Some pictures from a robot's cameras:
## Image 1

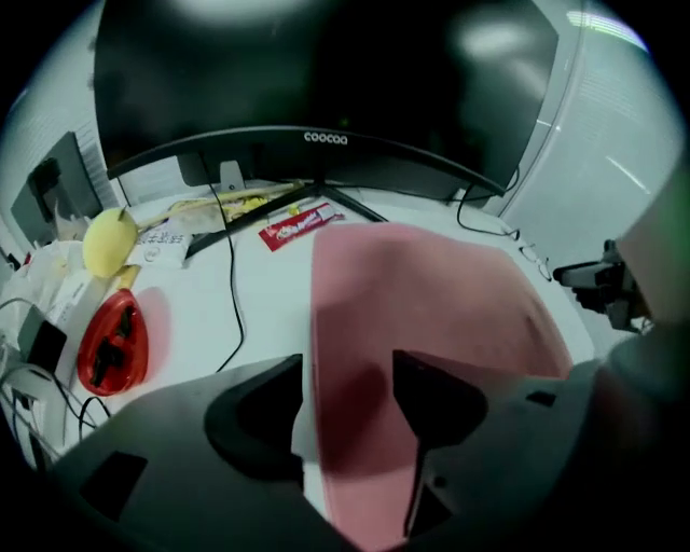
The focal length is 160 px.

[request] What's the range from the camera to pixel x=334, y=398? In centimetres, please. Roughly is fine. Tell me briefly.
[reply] The z-distance from the camera to pixel x=334, y=398 is 10 cm.
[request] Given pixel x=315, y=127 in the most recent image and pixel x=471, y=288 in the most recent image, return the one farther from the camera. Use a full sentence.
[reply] Of pixel x=315, y=127 in the most recent image and pixel x=471, y=288 in the most recent image, the one farther from the camera is pixel x=471, y=288 in the most recent image.
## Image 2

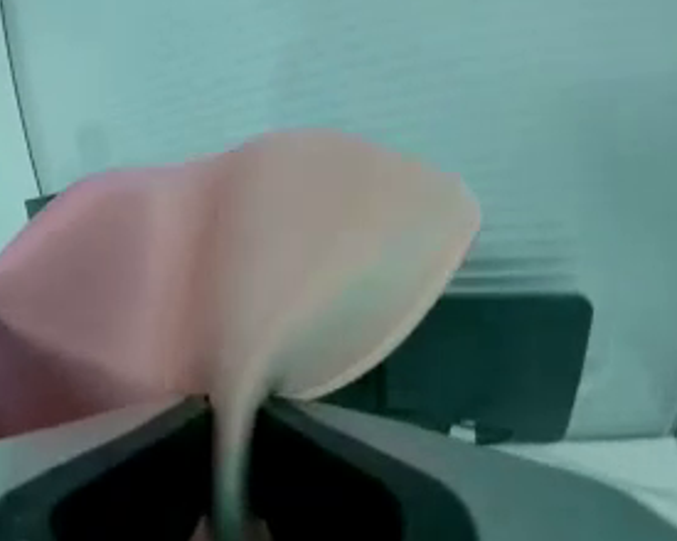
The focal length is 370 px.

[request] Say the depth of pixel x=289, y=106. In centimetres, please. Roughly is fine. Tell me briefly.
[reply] In camera coordinates, pixel x=289, y=106 has a depth of 47 cm.
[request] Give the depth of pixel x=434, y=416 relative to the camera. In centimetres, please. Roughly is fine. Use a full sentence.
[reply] Relative to the camera, pixel x=434, y=416 sits at a depth of 55 cm.
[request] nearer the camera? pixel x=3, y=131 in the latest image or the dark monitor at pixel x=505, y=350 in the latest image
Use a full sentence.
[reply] Pixel x=3, y=131 in the latest image and the dark monitor at pixel x=505, y=350 in the latest image differ in depth, and the closer of them is the dark monitor at pixel x=505, y=350 in the latest image.
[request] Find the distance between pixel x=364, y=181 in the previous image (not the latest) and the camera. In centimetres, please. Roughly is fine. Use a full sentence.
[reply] The depth of pixel x=364, y=181 in the previous image (not the latest) is 30 cm.
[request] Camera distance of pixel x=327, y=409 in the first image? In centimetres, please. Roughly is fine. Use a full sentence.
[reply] From the lens, pixel x=327, y=409 in the first image is about 10 cm away.
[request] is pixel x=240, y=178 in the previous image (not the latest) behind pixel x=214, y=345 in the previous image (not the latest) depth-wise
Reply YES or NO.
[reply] YES.
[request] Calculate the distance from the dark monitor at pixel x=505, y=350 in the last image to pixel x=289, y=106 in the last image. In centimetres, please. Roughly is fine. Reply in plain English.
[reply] Straight-line distance, the dark monitor at pixel x=505, y=350 in the last image to pixel x=289, y=106 in the last image: 42 cm.
